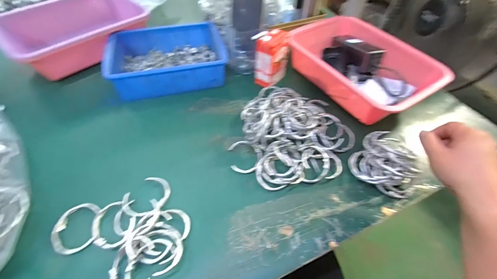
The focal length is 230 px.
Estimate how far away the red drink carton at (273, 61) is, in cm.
50.3
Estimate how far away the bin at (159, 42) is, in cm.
52.7
